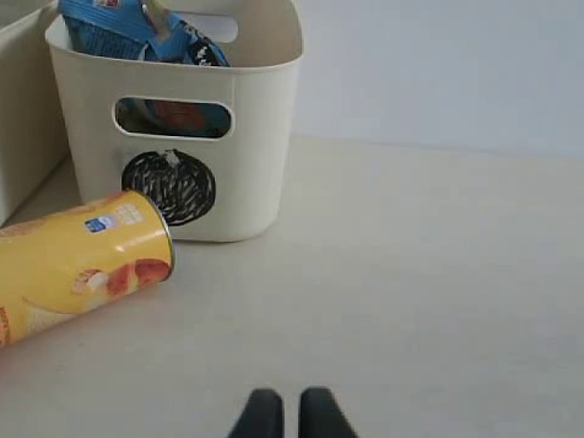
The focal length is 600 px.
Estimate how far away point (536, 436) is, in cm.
34.9
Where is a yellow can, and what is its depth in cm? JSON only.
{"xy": [26, 296], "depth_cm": 34.5}
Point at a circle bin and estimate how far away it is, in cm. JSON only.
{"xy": [266, 184], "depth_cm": 46.7}
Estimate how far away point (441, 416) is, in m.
0.354
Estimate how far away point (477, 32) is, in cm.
59.1
